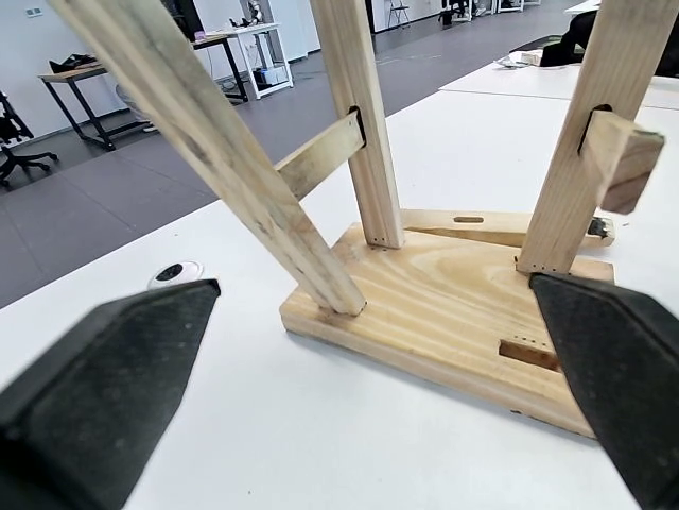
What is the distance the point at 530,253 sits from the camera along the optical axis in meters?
0.223

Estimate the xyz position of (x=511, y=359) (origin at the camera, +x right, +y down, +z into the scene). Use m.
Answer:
(0.091, 0.050, 0.184)

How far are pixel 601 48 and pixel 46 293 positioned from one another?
19.80 inches

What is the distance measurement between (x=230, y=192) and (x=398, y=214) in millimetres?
146

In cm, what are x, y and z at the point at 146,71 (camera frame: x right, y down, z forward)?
(-7.4, -7.2, 11.5)

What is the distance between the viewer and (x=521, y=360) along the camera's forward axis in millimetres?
191

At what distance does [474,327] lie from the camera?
0.205 metres

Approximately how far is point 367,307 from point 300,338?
63mm

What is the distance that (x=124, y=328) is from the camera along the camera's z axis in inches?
2.38

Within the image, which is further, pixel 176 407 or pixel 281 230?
pixel 281 230

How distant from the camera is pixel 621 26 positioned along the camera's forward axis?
0.136 metres

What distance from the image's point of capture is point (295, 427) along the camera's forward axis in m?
0.203

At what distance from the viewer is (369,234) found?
0.918ft

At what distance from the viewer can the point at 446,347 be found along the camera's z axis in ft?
0.646

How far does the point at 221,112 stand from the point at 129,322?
104mm

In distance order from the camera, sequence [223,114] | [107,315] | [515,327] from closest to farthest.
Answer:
[107,315] → [223,114] → [515,327]

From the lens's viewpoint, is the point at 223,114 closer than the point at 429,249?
Yes

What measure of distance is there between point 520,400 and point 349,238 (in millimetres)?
186

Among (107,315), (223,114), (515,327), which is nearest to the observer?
(107,315)

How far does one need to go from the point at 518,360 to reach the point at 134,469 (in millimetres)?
193

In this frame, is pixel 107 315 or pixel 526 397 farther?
pixel 526 397

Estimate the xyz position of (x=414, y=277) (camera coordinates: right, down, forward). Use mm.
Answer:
(49, 5, 250)

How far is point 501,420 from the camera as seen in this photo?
0.184 meters
